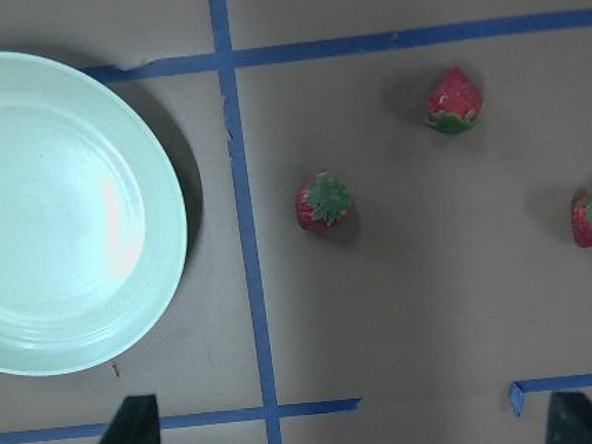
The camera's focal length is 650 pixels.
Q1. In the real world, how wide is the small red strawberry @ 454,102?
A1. 1.1 in

